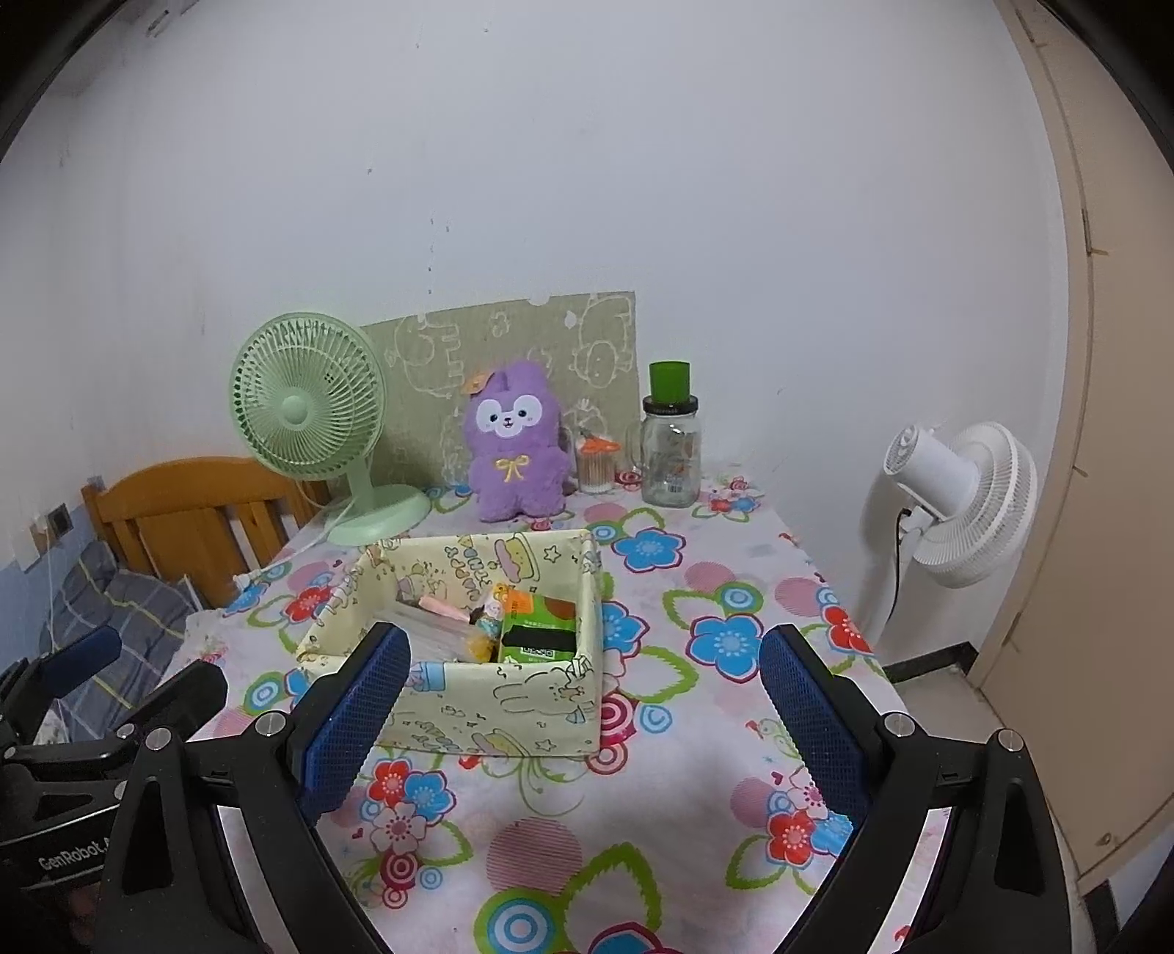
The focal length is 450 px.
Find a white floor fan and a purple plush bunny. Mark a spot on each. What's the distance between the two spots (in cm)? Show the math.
White floor fan: pixel (954, 507), depth ≈ 53.0 cm
Purple plush bunny: pixel (516, 442), depth ≈ 57.8 cm
Difference in the image plane ≈ 67.3 cm
Depth difference = 57.8 - 53.0 = 4.8 cm
Distance = √(difference in the image plane² + depth difference²) = √(67.3² + 4.8²) = 67.5 cm
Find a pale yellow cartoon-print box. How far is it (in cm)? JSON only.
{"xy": [478, 705], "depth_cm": 23.9}
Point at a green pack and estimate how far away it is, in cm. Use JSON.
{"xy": [540, 628], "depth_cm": 30.3}
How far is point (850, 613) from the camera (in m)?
0.865
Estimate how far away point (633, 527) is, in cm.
55.4
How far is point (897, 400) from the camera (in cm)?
65.7
